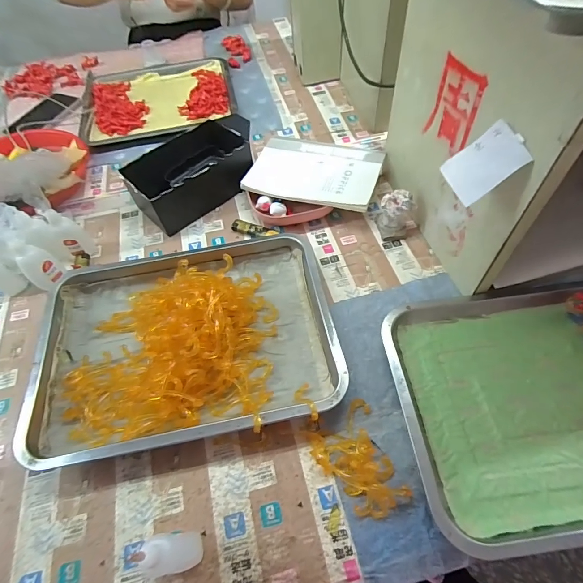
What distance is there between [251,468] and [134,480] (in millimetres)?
122

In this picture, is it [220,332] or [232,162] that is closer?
[220,332]

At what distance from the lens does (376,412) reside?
0.360 m

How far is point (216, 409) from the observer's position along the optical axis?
1.209 feet

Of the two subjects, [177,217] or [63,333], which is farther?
[177,217]

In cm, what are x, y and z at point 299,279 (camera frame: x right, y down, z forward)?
(1.1, -1.3, 46.4)

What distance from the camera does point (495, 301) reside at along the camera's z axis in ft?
1.381

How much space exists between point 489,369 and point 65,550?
1.555 ft

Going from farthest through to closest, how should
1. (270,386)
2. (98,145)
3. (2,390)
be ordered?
(98,145)
(2,390)
(270,386)

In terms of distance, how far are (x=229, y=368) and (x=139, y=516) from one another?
0.167 metres

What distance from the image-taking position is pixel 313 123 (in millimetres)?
694

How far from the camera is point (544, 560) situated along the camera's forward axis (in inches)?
30.09

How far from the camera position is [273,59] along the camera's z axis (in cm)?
84.8

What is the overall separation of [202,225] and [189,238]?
33 mm

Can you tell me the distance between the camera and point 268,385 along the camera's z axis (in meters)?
0.377

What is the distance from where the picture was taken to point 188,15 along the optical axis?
0.977 meters

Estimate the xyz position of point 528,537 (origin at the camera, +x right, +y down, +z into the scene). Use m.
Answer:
(0.203, 0.213, 0.266)

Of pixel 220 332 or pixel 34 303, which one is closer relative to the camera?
pixel 220 332

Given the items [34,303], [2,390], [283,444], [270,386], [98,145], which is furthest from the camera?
[98,145]

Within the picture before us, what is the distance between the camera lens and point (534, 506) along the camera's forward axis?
29.1 cm

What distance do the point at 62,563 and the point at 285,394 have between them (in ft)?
0.856

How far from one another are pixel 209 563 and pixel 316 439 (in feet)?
0.487

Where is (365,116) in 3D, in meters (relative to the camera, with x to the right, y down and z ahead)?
(0.142, -0.326, 0.689)
